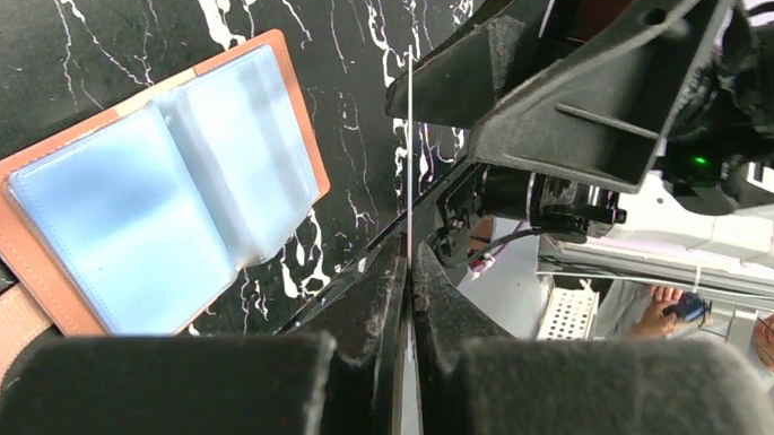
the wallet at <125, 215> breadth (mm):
100
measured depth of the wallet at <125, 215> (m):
0.196
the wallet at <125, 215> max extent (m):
0.157
